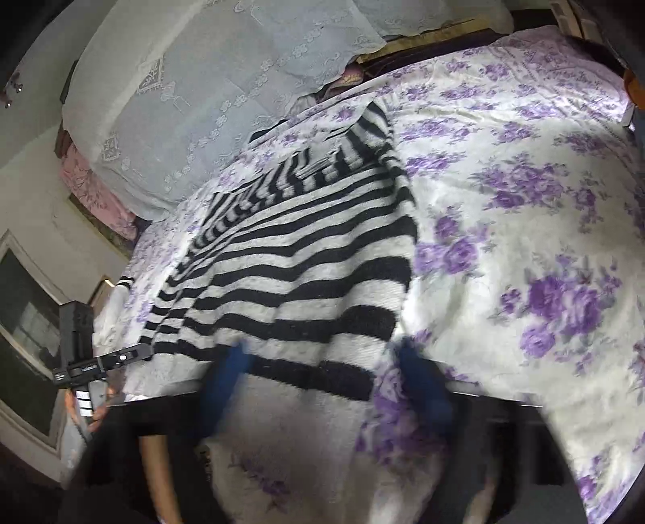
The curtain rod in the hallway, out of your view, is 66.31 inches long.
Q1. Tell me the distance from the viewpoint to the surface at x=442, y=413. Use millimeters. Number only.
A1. 67

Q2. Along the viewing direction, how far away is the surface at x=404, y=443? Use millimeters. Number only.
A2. 80

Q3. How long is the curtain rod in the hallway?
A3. 66.31 inches

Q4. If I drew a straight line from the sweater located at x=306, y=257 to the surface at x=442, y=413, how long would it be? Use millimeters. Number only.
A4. 150

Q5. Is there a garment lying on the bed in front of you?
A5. Yes, a garment is lying on the bed.

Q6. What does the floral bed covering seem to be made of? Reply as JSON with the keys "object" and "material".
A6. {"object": "floral bed covering", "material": "fabric"}

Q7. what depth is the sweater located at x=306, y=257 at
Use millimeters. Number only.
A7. 193

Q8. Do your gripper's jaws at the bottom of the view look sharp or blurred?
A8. Blurred

